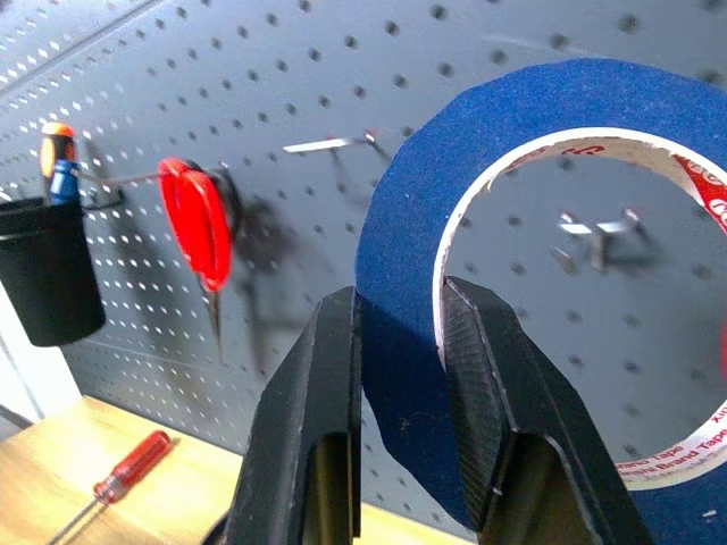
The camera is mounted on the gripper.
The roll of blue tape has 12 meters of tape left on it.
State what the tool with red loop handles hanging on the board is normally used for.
Scissors are normally used for cutting materials such as paper or tape.
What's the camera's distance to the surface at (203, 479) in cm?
44 cm
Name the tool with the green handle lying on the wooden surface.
Screwdriver, but its handle is red.
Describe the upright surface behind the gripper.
A gray pegboard with holes.
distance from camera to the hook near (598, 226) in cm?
20 cm
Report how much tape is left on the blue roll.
The blue roll has 12 meters of tape left.
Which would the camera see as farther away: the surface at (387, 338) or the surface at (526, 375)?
The surface at (387, 338)
